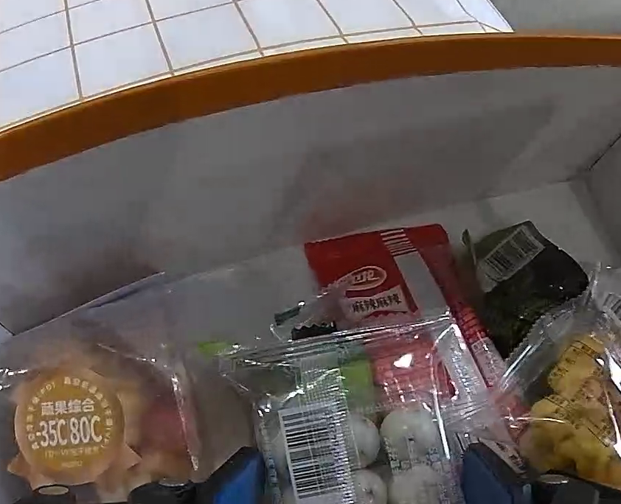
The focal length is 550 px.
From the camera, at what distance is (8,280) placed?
0.177 m

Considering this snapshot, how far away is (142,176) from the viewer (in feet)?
0.531

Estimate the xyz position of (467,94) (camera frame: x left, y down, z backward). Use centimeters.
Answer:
(-5.3, -5.6, -18.2)

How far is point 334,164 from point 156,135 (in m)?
0.070

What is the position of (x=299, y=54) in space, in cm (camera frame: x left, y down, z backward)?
(0.4, -5.3, -14.1)

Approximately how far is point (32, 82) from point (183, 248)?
0.156 meters

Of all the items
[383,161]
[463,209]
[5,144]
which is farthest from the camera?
[463,209]

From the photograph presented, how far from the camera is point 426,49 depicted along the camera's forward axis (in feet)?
0.502

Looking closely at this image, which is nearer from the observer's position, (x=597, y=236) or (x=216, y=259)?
(x=216, y=259)

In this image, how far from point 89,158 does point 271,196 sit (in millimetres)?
74

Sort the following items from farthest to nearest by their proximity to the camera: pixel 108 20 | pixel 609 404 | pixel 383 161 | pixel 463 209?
pixel 108 20 > pixel 463 209 > pixel 383 161 > pixel 609 404

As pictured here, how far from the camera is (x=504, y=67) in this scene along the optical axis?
0.172 meters

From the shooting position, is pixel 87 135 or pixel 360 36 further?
pixel 360 36

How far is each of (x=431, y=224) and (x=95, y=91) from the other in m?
0.185

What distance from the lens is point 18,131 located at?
12.2 centimetres

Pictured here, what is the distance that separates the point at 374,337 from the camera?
16.1cm

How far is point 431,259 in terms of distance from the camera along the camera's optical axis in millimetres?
225

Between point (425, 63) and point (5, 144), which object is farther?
point (425, 63)

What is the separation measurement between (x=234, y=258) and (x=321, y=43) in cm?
14.6

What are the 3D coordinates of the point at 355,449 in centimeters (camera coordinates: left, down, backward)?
(-1.1, 5.1, -13.6)

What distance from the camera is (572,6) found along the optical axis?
2.105ft

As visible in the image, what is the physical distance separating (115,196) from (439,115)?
0.368 ft

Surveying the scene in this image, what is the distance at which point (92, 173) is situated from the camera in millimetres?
151
